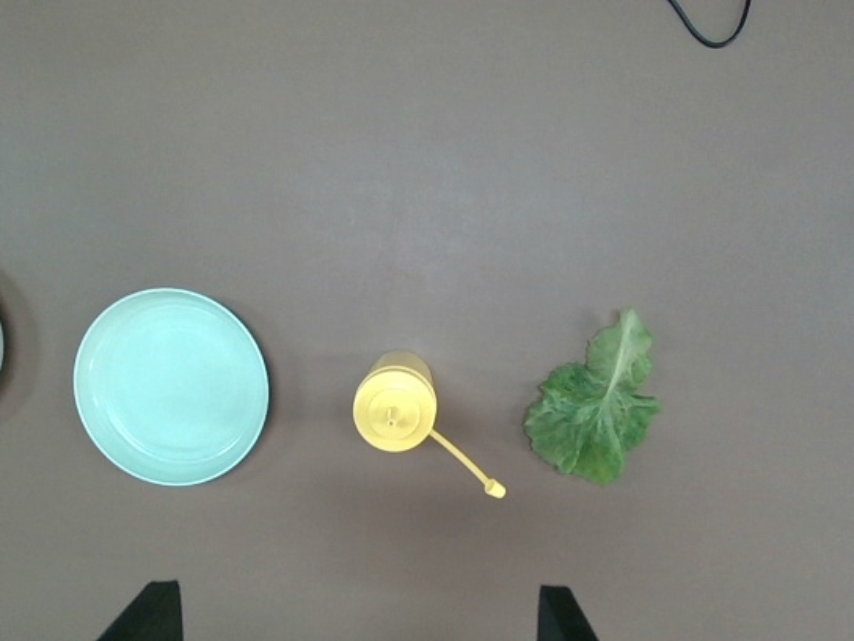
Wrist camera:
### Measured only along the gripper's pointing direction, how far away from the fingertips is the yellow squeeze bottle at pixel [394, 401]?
About 28.4 cm

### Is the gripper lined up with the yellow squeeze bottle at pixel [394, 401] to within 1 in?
Yes

